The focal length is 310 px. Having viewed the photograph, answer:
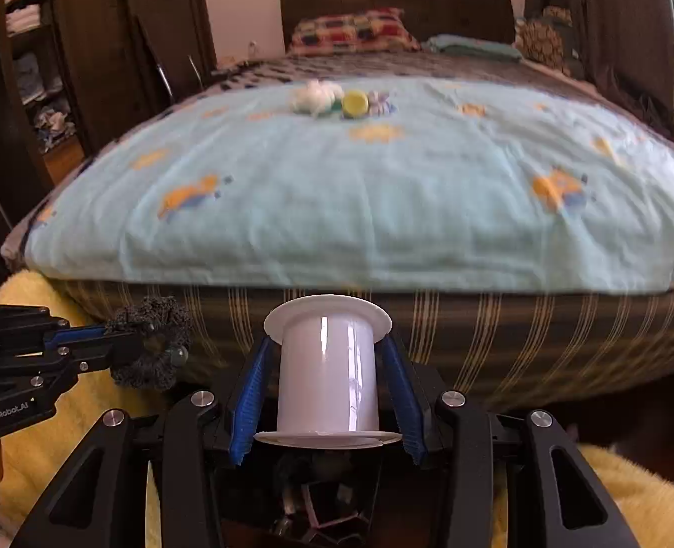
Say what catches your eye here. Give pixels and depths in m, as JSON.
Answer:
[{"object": "bed", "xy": [375, 216], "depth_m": 0.180}]

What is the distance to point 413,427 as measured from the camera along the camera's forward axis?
7.2cm

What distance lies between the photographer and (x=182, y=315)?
16.6 centimetres

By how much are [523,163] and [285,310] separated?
0.215 meters

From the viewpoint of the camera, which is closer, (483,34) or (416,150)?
(416,150)

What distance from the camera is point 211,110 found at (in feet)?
1.593

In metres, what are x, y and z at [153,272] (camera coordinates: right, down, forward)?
(-0.137, 0.000, 0.202)

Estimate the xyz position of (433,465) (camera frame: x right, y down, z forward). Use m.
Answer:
(0.024, 0.047, 0.063)

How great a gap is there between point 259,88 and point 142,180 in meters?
0.470

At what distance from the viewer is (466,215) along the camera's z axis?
0.171m

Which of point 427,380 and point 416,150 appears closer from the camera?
point 427,380

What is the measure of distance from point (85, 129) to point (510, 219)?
1472mm

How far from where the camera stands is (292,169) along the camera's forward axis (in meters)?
0.228

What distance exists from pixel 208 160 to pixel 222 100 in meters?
0.397

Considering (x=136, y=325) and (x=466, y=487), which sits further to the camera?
(x=136, y=325)

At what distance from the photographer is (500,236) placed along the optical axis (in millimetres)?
163

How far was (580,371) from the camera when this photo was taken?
0.593ft

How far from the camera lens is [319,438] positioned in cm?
8.0
